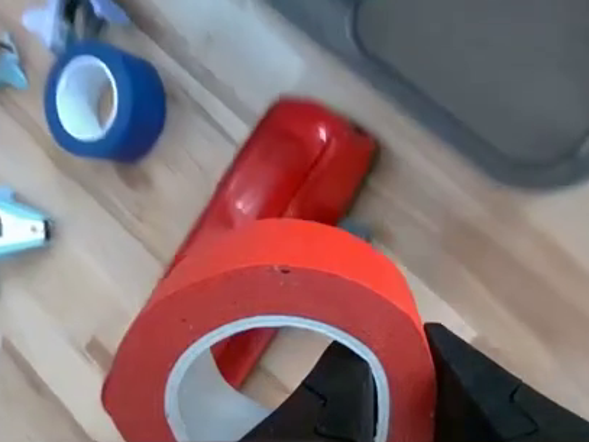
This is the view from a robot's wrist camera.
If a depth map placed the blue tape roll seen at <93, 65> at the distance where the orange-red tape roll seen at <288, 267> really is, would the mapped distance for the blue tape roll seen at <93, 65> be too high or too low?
Too low.
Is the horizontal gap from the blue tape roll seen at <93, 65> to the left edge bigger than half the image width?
No.
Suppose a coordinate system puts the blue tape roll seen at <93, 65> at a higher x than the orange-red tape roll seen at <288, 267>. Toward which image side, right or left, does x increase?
Left.
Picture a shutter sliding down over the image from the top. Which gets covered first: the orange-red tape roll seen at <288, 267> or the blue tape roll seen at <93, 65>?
The blue tape roll.
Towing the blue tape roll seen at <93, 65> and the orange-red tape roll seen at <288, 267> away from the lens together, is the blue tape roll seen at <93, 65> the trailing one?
No.
